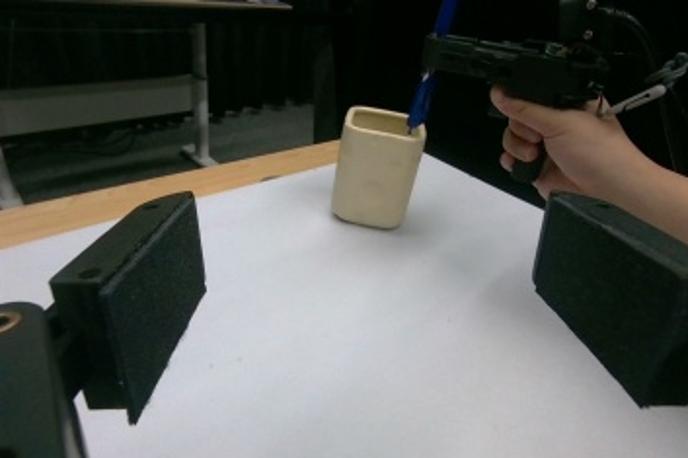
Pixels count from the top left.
How far should the jaws open to grab the cup? Give it in meters. Tell me briefly.
The span of the cup from edge to edge is 0.078 m.
Measure the cup for me, longest side. Give it in meters. Tell me briefly.
The real-world length of the cup comes to approximately 0.125 m.
How far into the scene is the cup, counting from the camera? Give it in meters. Tell me briefly.
In camera coordinates, the cup has a depth of 0.406 m.
